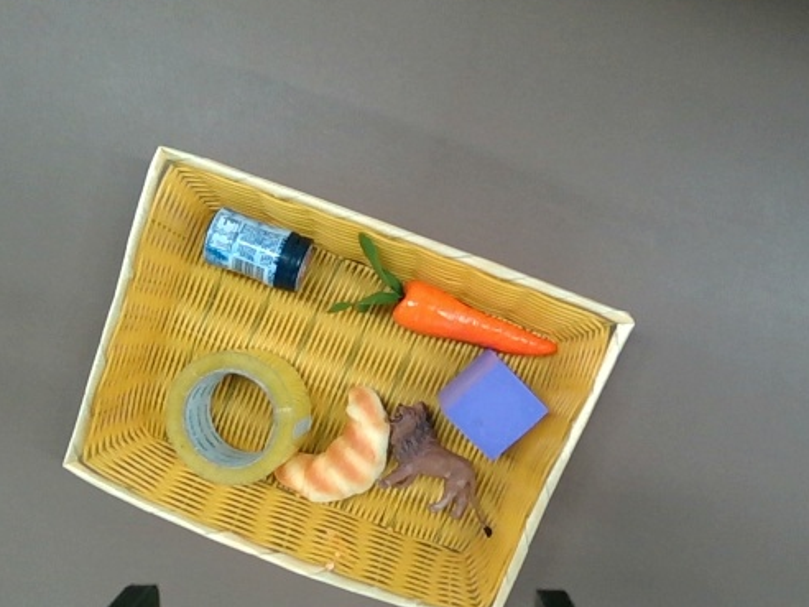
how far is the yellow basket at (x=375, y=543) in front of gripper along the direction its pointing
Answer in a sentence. In the gripper's forward direction, the gap from the tips to the yellow basket measures 39.3 cm.
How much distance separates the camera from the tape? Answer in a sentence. The camera sees the tape at a depth of 52.8 cm.
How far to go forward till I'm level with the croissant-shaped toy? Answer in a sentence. The croissant-shaped toy lies ahead of the gripper tips, along the gripper axis, by 37.6 cm.
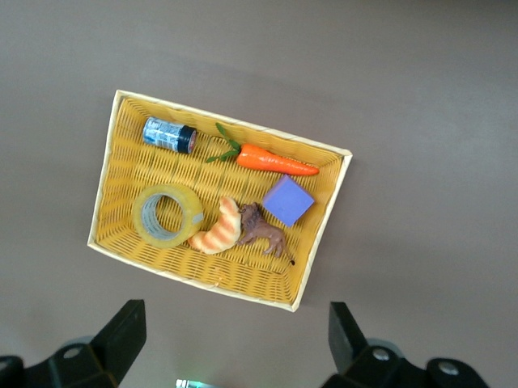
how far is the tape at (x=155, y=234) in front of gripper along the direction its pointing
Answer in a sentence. In the gripper's forward direction, the gap from the tips to the tape at (x=155, y=234) measures 38.6 cm.
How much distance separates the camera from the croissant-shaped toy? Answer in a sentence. The camera sees the croissant-shaped toy at a depth of 55.7 cm.
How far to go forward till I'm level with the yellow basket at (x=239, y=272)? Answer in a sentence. The yellow basket lies ahead of the gripper tips, along the gripper axis, by 40.3 cm.
